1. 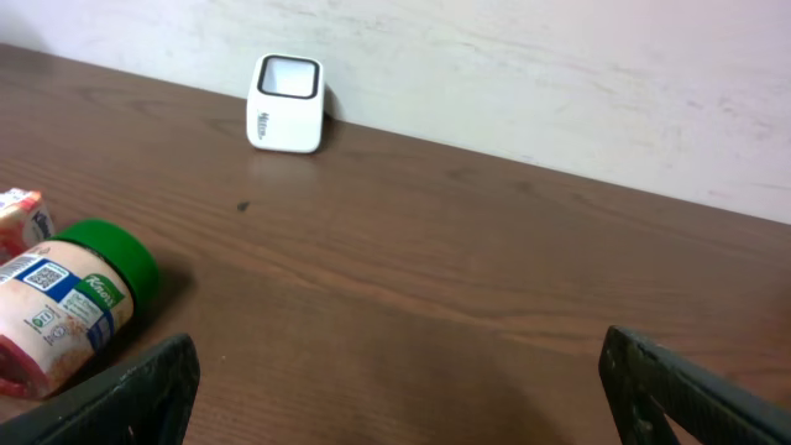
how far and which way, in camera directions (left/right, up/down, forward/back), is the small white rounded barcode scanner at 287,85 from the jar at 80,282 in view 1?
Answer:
4 cm to the right, 20 cm up, 28 cm forward.
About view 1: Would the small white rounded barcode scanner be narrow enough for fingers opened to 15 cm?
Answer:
Yes.
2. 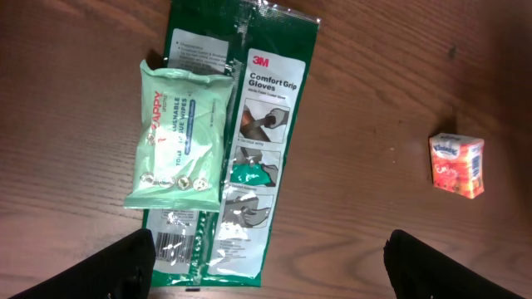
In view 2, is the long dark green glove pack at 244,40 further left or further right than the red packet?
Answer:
Left.
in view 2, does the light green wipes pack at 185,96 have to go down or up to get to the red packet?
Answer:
Down.
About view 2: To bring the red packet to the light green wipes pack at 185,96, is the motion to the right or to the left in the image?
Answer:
Left.
